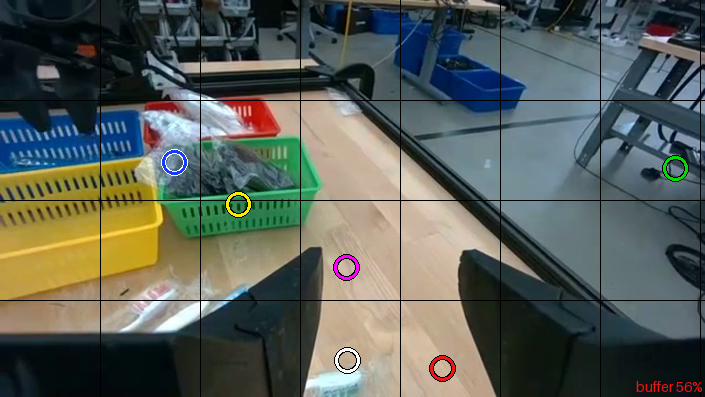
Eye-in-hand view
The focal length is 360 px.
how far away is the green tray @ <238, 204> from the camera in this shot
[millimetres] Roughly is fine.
341 millimetres
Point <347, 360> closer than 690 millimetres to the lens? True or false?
true
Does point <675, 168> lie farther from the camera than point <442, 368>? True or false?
true
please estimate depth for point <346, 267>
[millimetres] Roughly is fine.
356 millimetres
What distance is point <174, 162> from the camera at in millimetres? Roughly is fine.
343 millimetres
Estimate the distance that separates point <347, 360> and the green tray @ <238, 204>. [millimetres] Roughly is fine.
174 millimetres
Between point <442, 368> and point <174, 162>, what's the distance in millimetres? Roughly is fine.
306 millimetres
